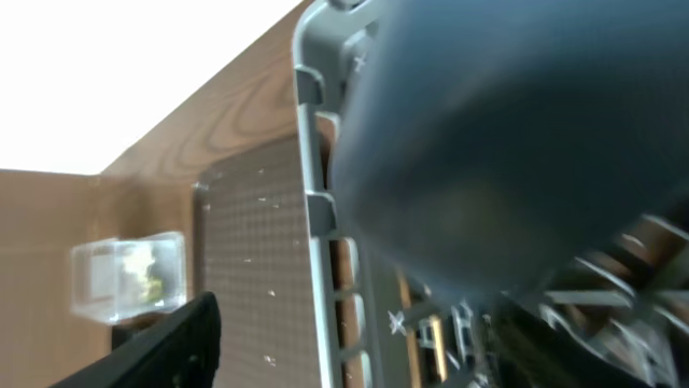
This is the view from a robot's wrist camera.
Operator: How far away does the surface at <141, 220> sit from the point where this was shot? No need to be exact. Reply in plain English.
Robot: Roughly 77 cm from the viewpoint.
Operator: From where the camera is, is the surface at <257, 207> the more distant one compared to the surface at <520, 345>? (Y/N)
Robot: Y
Operator: Give me the direct distance from the surface at <297, 314> to the surface at <141, 220>. No need to be exact. Reply in plain English.
Robot: My estimate is 55 cm.
Operator: Check whether the distance from the camera to the surface at <323, 22> is below 60 cm. (Y/N)
Robot: Y
Operator: What's the range from the camera to the surface at <83, 15>? No need to be exact. Reply in plain English.
Robot: The camera is 40 cm from the surface at <83, 15>.
Operator: does the camera sit more than 27 cm from the surface at <297, 314>
(Y/N)
Robot: Y
Operator: What's the camera's distance to the surface at <89, 22>? No need to be exact. Reply in plain English.
Robot: Its depth is about 41 cm.
Operator: what's the real distance the surface at <89, 22> to the surface at <257, 207>
No need to be exact. Reply in plain English.
Robot: Roughly 30 cm.
